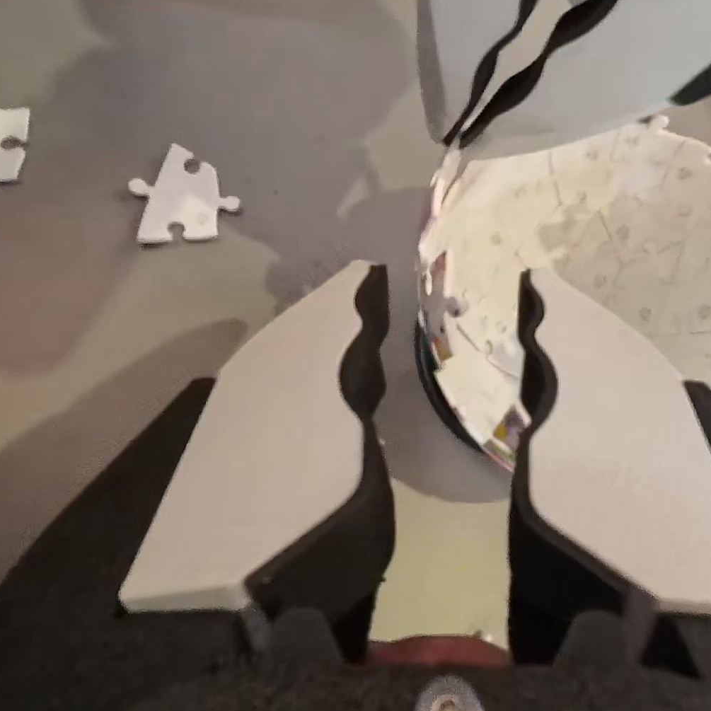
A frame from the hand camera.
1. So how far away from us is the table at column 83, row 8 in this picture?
0.227 metres
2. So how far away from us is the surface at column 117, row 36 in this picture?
0.227 metres
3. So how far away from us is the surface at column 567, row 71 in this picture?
0.107 metres
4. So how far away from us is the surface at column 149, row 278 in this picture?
0.207 metres
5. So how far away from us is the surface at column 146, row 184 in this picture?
0.212 metres
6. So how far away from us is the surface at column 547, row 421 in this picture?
0.082 metres
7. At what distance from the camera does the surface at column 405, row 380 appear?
0.219 metres
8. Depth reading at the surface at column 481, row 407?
0.148 metres
